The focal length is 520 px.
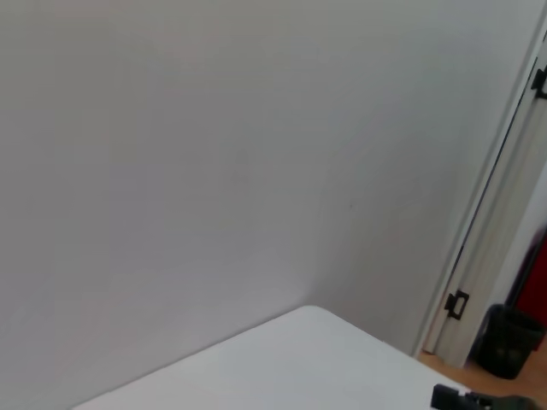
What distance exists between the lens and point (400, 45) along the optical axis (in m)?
0.684

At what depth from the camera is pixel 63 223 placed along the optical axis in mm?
379

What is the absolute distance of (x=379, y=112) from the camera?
705 mm

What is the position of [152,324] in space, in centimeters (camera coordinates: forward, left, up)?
(49.4, 10.9, -11.1)

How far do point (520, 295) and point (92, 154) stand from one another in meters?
1.908

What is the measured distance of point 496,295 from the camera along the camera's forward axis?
1710mm

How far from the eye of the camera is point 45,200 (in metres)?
0.361

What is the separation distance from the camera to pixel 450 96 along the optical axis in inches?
34.66

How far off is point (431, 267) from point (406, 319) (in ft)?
0.413

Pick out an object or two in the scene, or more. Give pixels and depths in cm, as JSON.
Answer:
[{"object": "black hinge", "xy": [455, 304], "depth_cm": 173.2}, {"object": "bare white tabletop", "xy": [299, 368], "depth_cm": 59.4}, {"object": "dark bin", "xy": [504, 342], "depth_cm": 175.9}, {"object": "plain grey-white wall", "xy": [214, 171], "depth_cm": 48.8}]

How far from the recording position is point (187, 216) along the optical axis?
0.480 metres

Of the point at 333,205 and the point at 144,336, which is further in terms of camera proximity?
the point at 333,205

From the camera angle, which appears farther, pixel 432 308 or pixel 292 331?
pixel 432 308

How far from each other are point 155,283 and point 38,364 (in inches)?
4.56

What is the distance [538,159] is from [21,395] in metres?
1.509

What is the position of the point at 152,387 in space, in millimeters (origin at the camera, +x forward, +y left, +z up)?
(506, 111, -174)

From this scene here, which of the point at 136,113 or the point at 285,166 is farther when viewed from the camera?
the point at 285,166

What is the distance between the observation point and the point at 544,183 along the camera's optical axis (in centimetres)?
160.0
